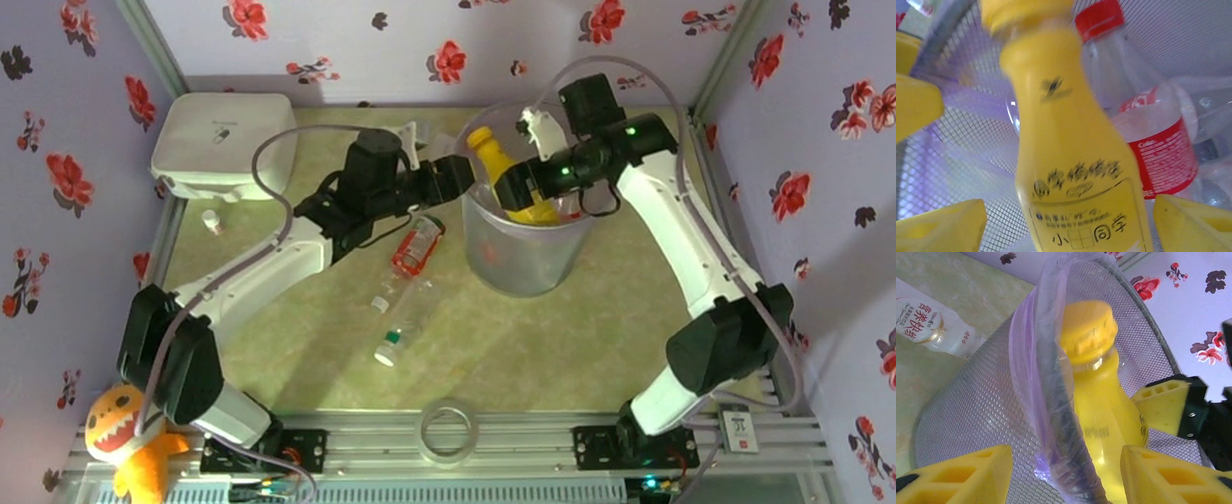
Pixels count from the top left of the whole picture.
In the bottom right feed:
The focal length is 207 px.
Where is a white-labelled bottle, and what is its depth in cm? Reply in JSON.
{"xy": [933, 323], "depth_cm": 26.8}
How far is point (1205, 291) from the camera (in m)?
0.544
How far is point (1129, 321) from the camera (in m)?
0.258
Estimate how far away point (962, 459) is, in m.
0.069
